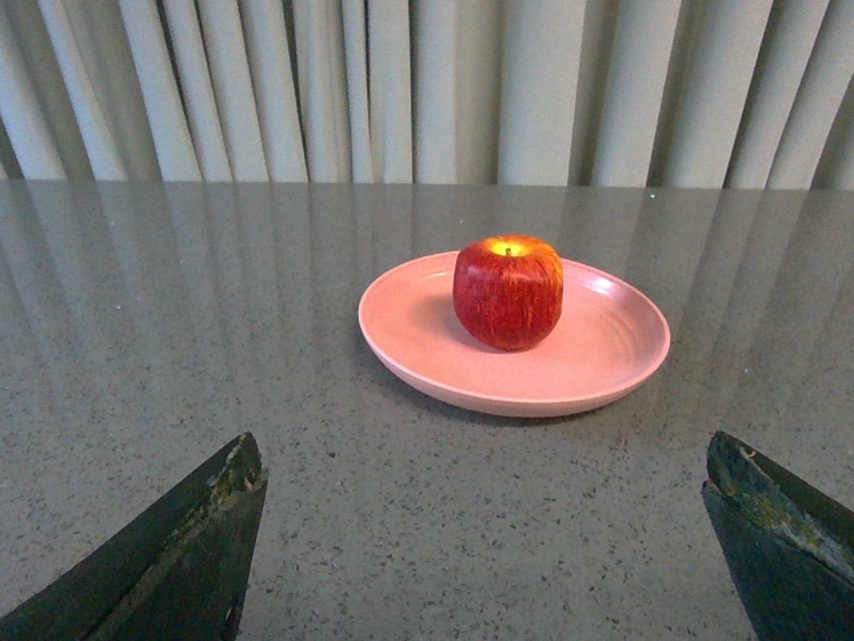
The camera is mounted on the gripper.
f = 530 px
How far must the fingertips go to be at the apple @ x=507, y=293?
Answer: about 21.4 cm
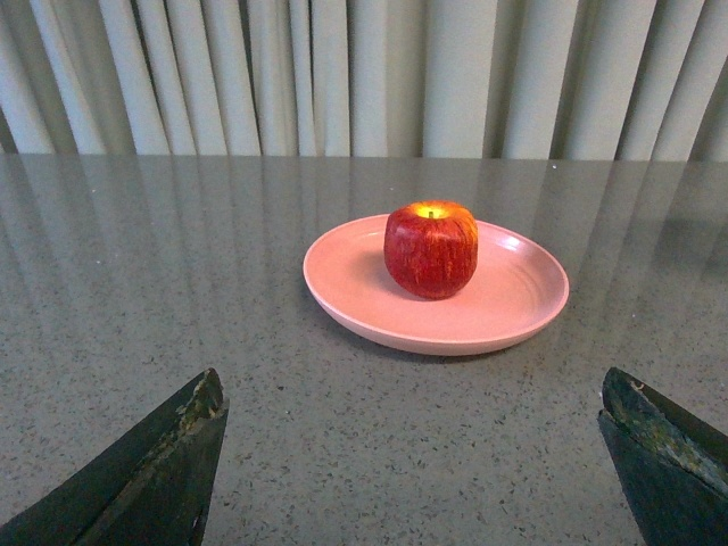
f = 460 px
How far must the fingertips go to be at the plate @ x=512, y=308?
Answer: about 25.0 cm
